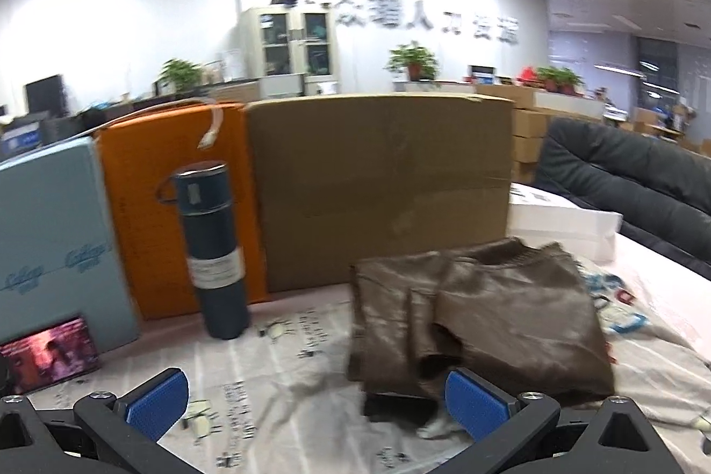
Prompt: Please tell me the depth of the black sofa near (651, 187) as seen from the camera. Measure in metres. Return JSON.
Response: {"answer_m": 1.189}

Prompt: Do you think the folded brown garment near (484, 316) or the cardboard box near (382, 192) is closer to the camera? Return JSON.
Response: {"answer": "folded brown garment"}

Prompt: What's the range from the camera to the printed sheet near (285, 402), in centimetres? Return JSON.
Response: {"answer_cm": 38.4}

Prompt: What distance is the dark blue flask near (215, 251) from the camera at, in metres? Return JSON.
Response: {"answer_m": 0.465}

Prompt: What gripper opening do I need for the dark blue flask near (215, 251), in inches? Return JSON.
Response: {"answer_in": 2.6}

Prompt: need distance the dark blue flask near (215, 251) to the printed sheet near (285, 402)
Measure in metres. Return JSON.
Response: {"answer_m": 0.195}

